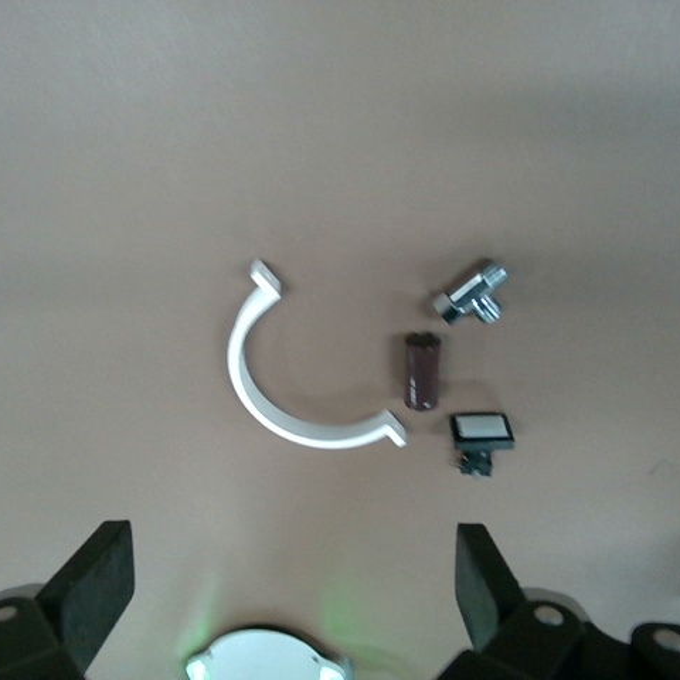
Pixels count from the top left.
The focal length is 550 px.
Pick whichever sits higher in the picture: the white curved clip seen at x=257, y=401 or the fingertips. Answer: the white curved clip seen at x=257, y=401
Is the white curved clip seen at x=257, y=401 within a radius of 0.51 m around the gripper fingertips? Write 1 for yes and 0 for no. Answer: 1
